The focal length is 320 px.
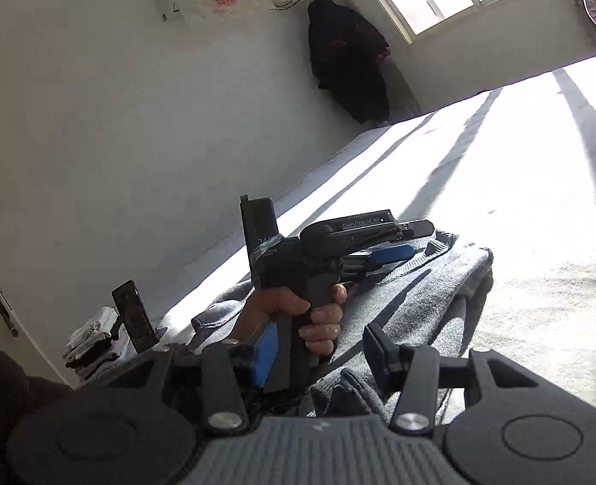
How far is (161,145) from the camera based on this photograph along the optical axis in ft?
5.507

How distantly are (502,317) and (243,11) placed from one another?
2546 millimetres

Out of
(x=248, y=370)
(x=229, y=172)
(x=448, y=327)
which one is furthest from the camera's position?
(x=229, y=172)

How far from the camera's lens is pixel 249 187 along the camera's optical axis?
1.949m

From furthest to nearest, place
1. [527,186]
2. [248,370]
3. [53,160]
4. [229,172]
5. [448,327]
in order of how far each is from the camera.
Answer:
[229,172] > [53,160] > [527,186] > [448,327] > [248,370]

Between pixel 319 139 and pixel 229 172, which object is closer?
pixel 229 172

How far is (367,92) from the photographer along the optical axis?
215.8 cm

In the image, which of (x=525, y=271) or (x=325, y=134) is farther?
(x=325, y=134)

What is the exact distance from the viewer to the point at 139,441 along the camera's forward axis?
4.6 centimetres

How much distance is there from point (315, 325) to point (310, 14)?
2.738 meters

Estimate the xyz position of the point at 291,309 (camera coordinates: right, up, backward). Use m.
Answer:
(-0.006, -0.056, -0.261)

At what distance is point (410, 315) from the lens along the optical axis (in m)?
0.215

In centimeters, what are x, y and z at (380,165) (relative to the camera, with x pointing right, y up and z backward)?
(23.6, 22.4, -87.7)

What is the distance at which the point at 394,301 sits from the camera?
0.282 m

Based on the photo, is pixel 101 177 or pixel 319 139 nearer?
pixel 101 177

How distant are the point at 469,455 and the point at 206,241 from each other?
6.040 ft

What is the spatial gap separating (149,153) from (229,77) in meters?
0.758

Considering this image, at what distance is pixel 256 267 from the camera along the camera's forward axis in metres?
0.266

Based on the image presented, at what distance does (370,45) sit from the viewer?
6.639 feet

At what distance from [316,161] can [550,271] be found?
2.097 meters

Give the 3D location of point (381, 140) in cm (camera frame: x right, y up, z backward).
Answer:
(36.7, 45.8, -134.4)

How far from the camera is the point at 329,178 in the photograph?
1177mm

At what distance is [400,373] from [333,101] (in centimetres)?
253.8
